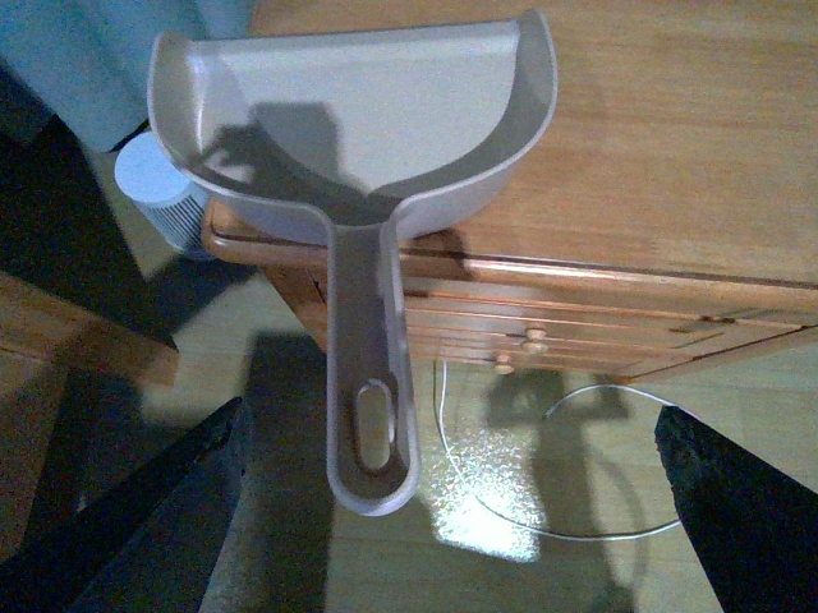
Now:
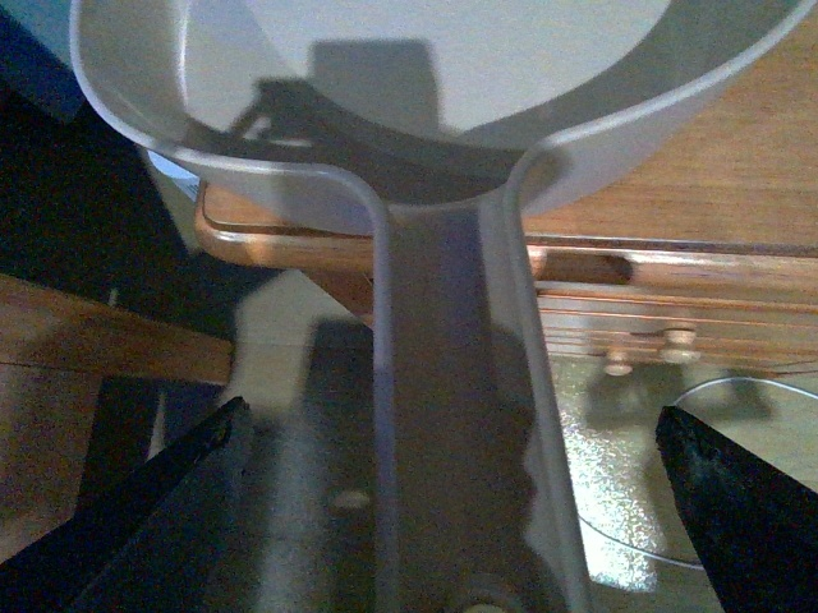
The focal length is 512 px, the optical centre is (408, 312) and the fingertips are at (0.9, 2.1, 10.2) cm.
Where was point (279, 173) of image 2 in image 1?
[273, 204]
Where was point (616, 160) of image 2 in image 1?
[450, 209]
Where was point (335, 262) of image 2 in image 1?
[294, 262]
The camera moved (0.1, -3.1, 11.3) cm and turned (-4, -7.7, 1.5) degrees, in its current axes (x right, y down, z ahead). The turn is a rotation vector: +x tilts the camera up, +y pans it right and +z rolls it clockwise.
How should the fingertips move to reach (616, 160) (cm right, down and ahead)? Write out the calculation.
In image 1: (450, 209)
Lens distortion: small
Without the rotation = (450, 209) rotated by (4, 7.7, -1.5) degrees = (519, 167)
Disparity in x = 519 - 616 = -97 px
Pixels from centre = 519 - 408 = 111 px
Depth = (focal length * move right - pixels from centre * move ahead) / disparity = (512 * 0.1 - 111 * 11.3) / (-97) = (51.2 - 1254.3) / (-97) = -1203.1 / (-97) = 12.4 cm
Right of the camera = (x - centre x) * depth / focal length = (616 - 408) * 12.4 / 512 = 5.0 cm
Down from the camera = (y - centre y) * depth / focal length = (160 - 312) * 12.4 / 512 = -3.7 cm
From the fingertips = (right, down, depth) - fingertips = (5.0, -3.7, 12.4) - (0.9, 2.1, 10.2) = (4.1, -5.8, 2.2) cm
Between the fingers? no
